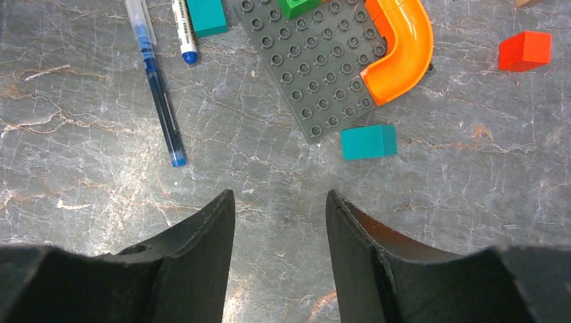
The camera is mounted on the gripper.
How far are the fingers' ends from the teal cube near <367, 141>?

Approximately 111 mm.

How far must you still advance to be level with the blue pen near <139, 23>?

Approximately 139 mm.

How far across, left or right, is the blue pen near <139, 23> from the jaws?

Left 108 mm.

